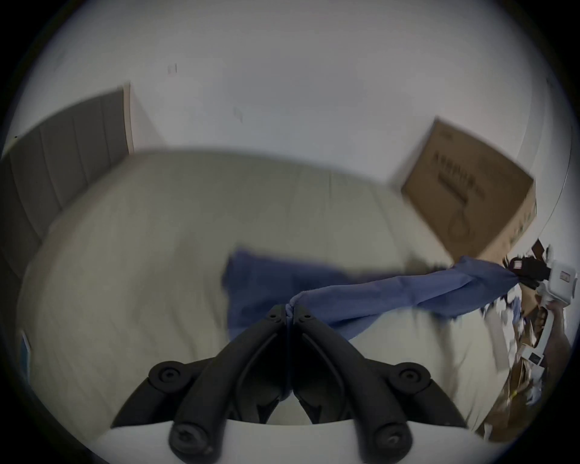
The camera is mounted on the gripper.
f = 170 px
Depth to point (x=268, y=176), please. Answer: 0.533 m
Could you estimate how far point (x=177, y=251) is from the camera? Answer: 0.266 m
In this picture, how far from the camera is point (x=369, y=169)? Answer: 0.785 m
